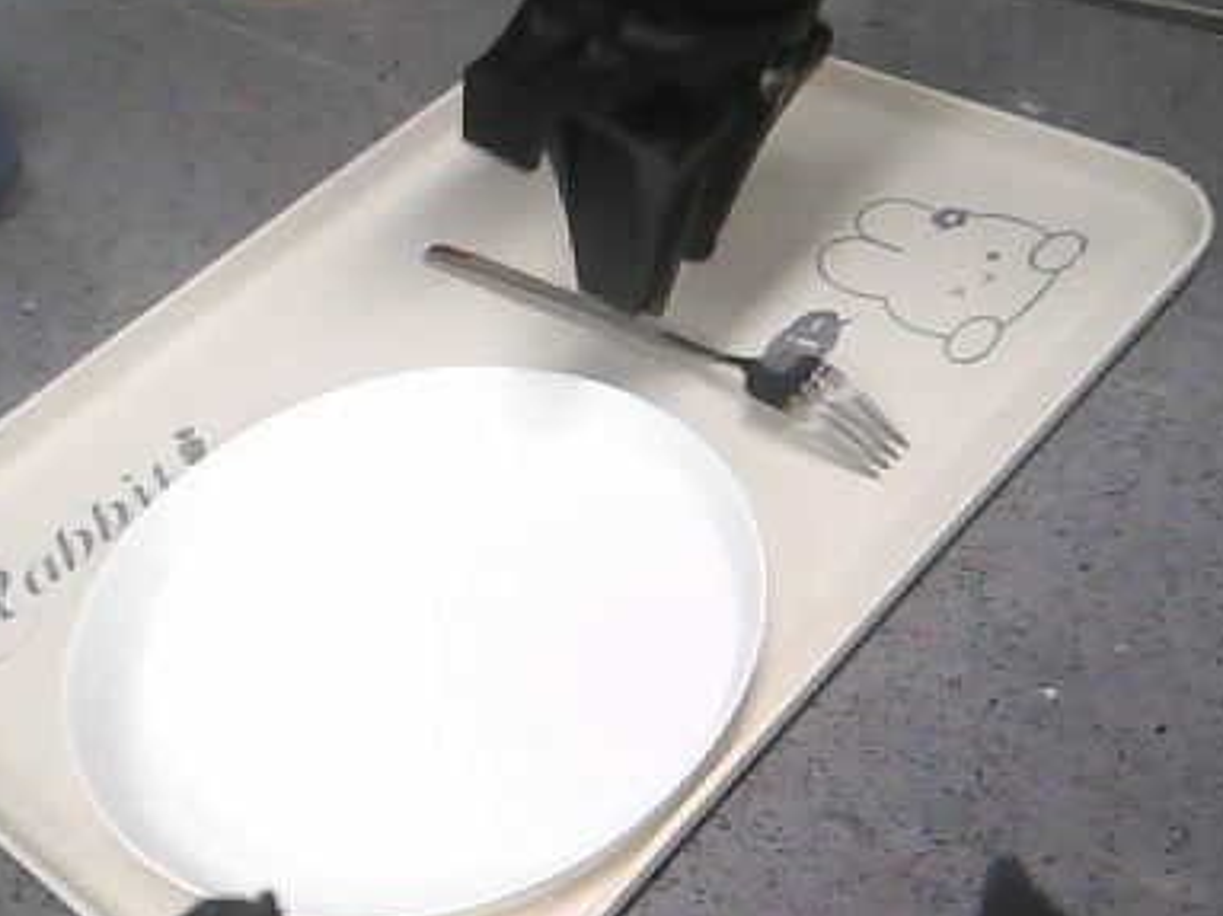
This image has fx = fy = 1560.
> Ignore everything else; how wide is the white plate?
7.1 inches, roughly.
> Estimate the camera's range to the fork.
Estimated at 17.9 inches.
> What distance separates the white plate from the camera?
About 16.5 inches from the camera.
